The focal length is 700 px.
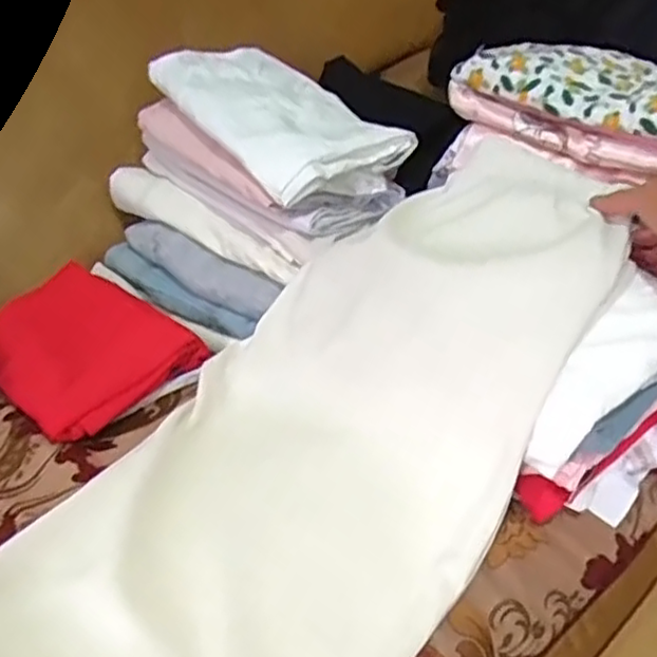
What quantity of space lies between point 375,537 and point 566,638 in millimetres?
146

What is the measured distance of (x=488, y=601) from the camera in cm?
45.3

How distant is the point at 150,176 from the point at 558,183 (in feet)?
1.446

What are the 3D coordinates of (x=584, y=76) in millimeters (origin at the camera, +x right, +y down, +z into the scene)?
(243, -239, 664)

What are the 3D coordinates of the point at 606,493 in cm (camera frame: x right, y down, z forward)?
(20.6, 12.2, 51.9)

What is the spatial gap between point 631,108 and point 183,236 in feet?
1.442

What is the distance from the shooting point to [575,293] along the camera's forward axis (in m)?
0.509

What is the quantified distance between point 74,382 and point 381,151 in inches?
13.98

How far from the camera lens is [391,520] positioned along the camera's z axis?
18.65 inches

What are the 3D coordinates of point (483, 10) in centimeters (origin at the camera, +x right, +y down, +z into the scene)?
(22.7, -46.7, 102.8)

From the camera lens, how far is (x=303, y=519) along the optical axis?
1.560ft

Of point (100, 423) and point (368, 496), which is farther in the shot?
point (100, 423)

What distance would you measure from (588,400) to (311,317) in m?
0.228

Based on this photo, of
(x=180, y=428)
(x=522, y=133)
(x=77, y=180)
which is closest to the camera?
(x=180, y=428)

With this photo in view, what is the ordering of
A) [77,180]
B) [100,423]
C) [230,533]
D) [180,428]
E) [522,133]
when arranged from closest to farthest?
[230,533] → [180,428] → [100,423] → [522,133] → [77,180]

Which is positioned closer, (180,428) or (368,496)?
(368,496)

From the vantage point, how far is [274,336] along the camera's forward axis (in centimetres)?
58.8

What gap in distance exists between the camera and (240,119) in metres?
0.686

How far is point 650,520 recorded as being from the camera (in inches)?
20.90

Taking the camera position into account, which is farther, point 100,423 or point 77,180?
point 77,180

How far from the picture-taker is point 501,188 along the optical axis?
0.618 meters

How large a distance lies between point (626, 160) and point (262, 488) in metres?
0.421

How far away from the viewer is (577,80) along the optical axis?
25.88 inches
